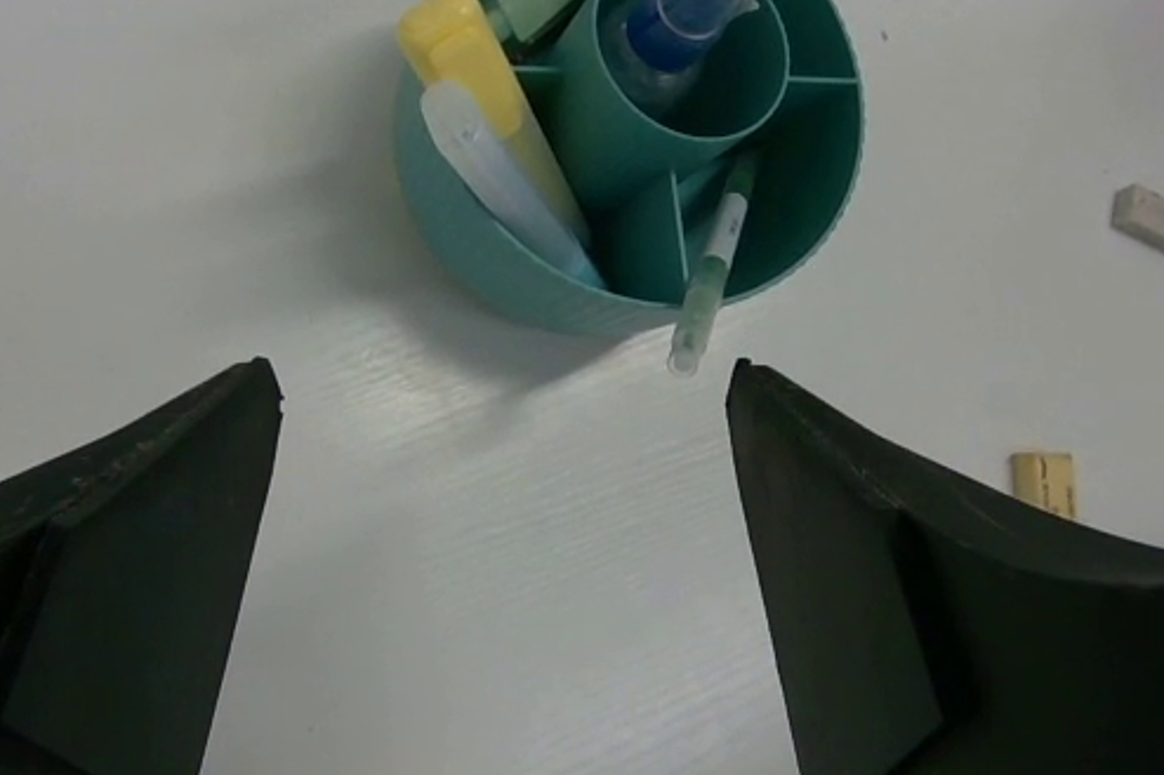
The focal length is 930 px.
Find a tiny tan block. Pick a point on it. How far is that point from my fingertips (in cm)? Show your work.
Where the fingertips would meet: at (499, 385), depth ~ 14.9 cm
Tiny tan block: at (1045, 484), depth ~ 39.7 cm
Ahead = object depth - fingertip depth = 39.7 - 14.9 = 24.8 cm
Right of the fingertips ~ 22.5 cm
Down from the fingertips ~ 7.4 cm
Straight-line distance = sqrt(ahead**2 + right**2 + down**2) = sqrt(24.8**2 + 22.5**2 + 7.4**2) = 34.3 cm
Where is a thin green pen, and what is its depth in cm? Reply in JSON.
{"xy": [715, 257], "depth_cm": 27.8}
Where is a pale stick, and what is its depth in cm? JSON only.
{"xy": [498, 187], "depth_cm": 25.2}
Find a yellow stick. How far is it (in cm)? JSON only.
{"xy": [458, 69], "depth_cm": 24.4}
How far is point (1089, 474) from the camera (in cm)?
41.5
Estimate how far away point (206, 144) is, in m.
0.334
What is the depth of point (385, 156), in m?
0.353
